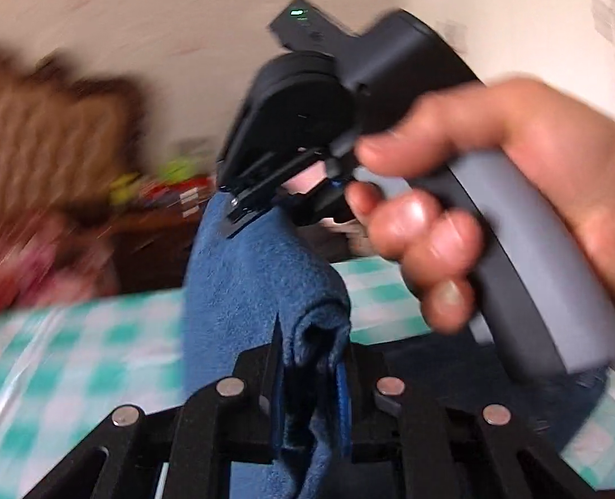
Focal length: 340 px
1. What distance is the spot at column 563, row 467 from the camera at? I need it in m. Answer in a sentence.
In this image, the depth of the spot at column 563, row 467 is roughly 0.045 m.
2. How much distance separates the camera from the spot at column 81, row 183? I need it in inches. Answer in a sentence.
The spot at column 81, row 183 lies at roughly 48.6 in from the camera.
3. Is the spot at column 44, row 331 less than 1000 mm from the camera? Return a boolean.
True
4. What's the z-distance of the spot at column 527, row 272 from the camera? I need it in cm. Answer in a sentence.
The spot at column 527, row 272 appears at a camera distance of 9.3 cm.
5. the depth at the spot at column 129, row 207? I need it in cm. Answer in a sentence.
The spot at column 129, row 207 lies at roughly 121.3 cm from the camera.
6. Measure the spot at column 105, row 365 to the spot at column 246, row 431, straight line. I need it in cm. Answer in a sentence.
The spot at column 105, row 365 and the spot at column 246, row 431 sit about 45.7 cm from each other.
